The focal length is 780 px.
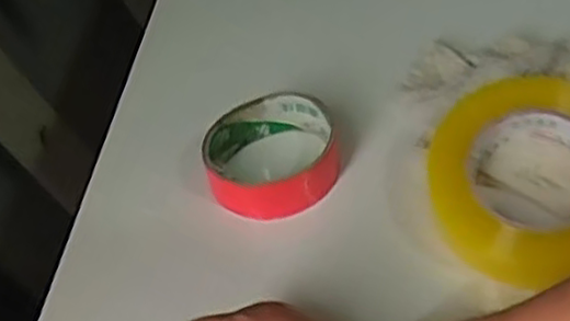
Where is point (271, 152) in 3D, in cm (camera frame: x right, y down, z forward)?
(-0.9, -0.5, 54.0)

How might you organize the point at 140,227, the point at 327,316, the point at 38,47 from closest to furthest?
1. the point at 327,316
2. the point at 140,227
3. the point at 38,47

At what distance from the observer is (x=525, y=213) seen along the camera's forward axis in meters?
0.471

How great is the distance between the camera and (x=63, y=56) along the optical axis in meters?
1.281

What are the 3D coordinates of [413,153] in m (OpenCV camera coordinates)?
(0.085, -0.004, 0.509)

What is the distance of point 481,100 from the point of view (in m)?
0.452

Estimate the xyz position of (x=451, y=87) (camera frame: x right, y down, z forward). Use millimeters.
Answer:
(112, -49, 519)

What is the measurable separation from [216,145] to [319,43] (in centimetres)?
49.4

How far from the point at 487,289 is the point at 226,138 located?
0.194 metres

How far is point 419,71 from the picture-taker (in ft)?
1.813

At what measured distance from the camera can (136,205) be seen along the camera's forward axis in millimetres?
514

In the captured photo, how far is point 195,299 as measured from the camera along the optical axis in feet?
1.533

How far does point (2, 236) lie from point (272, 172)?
668 millimetres

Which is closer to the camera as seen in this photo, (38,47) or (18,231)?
(18,231)

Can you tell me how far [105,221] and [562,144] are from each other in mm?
290

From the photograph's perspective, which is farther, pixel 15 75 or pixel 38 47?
pixel 38 47

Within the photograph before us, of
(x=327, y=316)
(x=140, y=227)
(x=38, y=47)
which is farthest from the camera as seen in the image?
(x=38, y=47)

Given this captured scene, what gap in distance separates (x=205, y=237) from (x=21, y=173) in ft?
2.255

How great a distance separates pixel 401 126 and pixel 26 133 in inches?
26.70

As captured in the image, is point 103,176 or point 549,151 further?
point 103,176

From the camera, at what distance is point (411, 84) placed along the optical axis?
1.803 feet

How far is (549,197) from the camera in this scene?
1.518 feet

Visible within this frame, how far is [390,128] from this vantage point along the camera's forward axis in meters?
0.526
